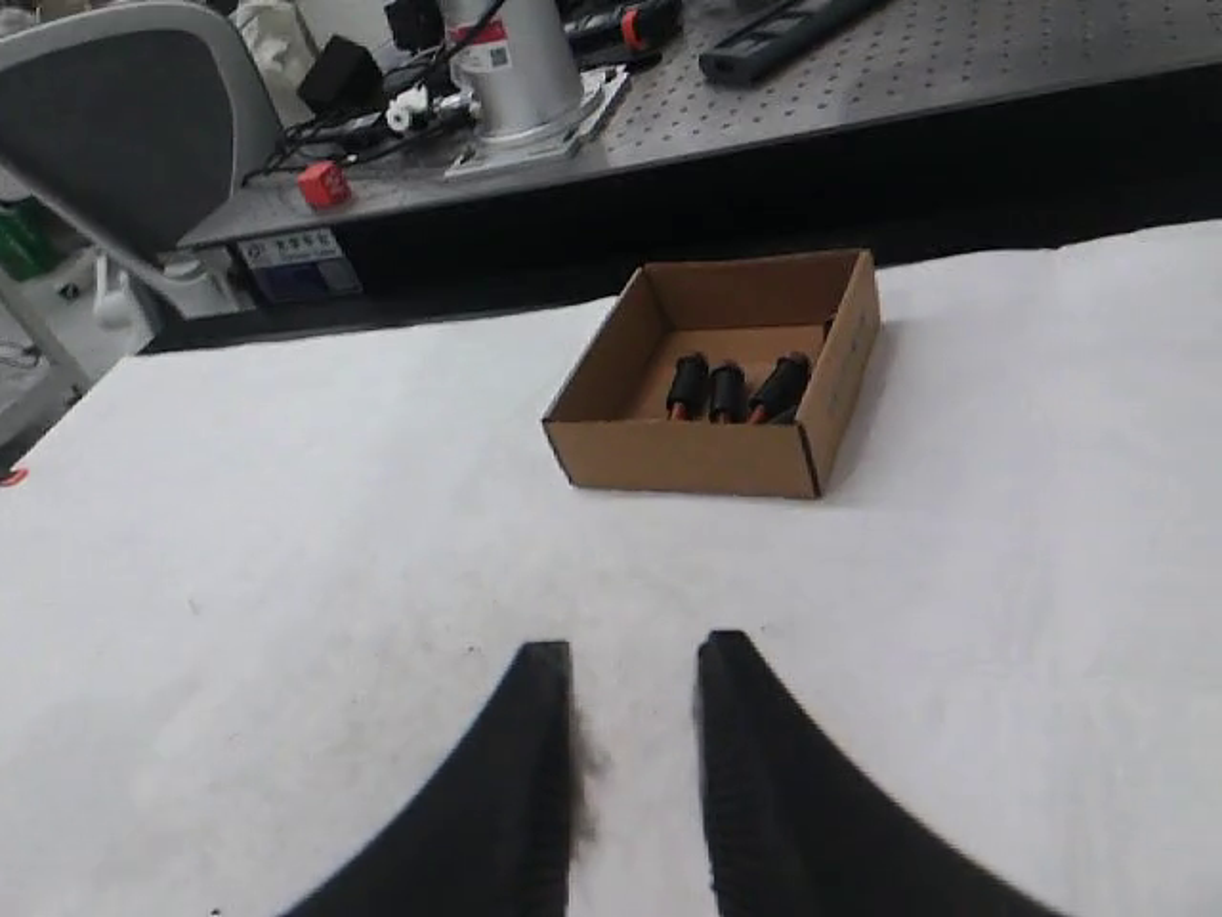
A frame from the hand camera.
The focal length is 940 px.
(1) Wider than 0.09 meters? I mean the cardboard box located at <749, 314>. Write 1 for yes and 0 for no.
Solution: 1
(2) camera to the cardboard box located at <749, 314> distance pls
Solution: 62.9 centimeters.
